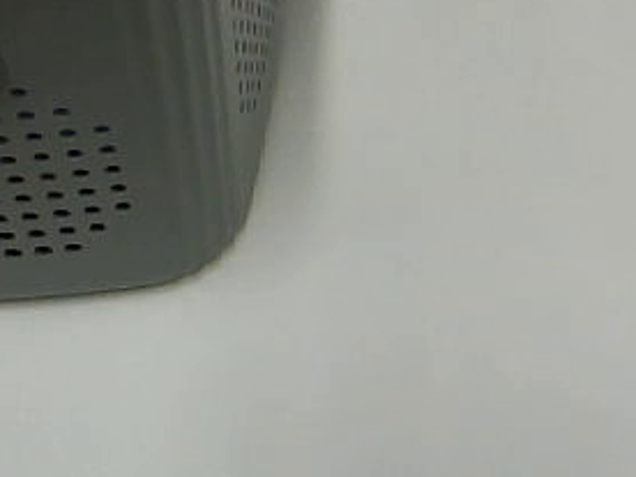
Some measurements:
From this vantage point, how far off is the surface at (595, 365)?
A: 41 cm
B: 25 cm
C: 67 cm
A: 41 cm
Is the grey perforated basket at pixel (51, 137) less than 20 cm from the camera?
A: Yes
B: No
B: No
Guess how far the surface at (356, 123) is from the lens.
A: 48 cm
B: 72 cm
A: 48 cm
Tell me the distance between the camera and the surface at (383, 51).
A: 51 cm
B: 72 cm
A: 51 cm
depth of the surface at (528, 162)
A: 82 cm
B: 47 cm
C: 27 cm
B: 47 cm
